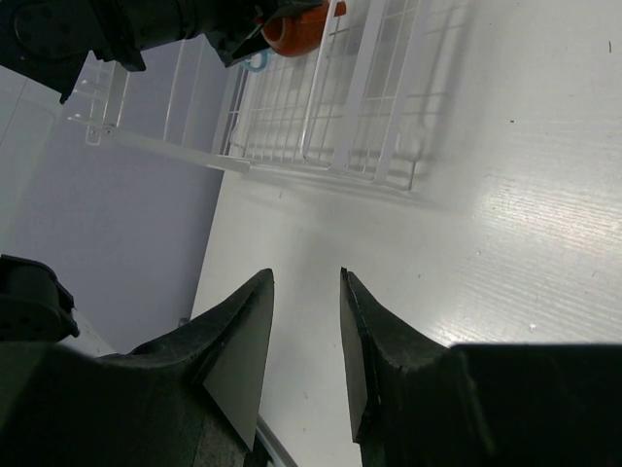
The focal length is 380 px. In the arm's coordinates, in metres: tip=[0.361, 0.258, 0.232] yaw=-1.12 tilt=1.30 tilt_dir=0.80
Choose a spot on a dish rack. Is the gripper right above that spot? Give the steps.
Dish rack: at (323, 114)
Where the gripper would land: (543, 304)
Offset right in the image ≈ -0.245 m
Offset up in the image ≈ 0.270 m
Image right, in the arm's axes = (cos(yaw), sin(yaw)) = (cos(-1.12), sin(-1.12)) = (0.436, -0.900)
Image up, in the arm's axes = (-sin(yaw), cos(yaw)) = (0.900, 0.436)
Move = offset right × image right + offset up × image up = -0.245 × (0.436, -0.900) + 0.270 × (0.900, 0.436) = (0.136, 0.338) m
Target = tip + move = (0.361, 0.258) + (0.136, 0.338) = (0.497, 0.596) m
Length of the move = √(0.136² + 0.338²) = 0.364 m
Lined up (within 0.02 m)? 0.364 ≥ 0.02, so no
